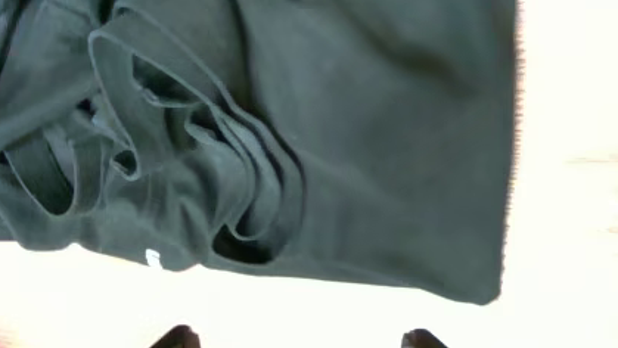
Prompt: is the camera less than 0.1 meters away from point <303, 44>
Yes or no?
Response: no

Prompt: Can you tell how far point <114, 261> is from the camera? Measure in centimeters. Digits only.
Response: 33.9

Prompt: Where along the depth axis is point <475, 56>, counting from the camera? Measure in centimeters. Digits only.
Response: 22.6

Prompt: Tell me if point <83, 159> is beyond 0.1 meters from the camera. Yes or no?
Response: yes

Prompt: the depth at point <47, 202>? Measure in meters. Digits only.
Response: 0.265

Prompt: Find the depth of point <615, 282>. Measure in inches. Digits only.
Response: 9.9

